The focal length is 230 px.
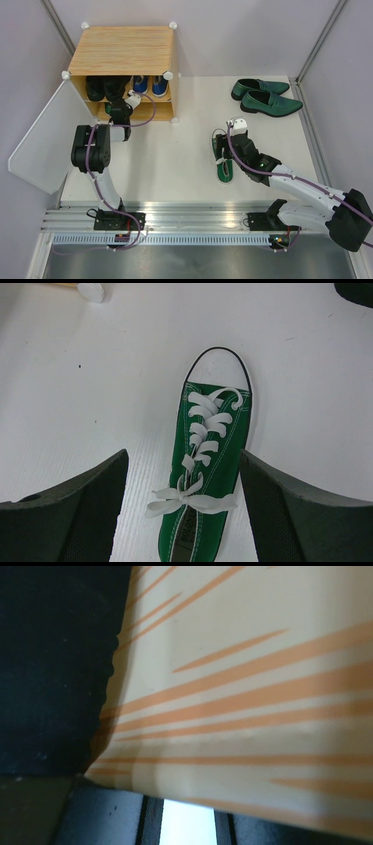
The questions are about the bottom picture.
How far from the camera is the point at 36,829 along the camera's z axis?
3.0 centimetres

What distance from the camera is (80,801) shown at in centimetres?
3.8

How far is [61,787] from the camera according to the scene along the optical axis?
35 millimetres

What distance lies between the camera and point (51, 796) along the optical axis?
1.32 inches

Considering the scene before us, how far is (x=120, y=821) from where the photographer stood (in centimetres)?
5.6

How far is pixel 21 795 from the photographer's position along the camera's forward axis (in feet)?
0.11

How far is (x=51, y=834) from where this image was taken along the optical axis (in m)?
0.03
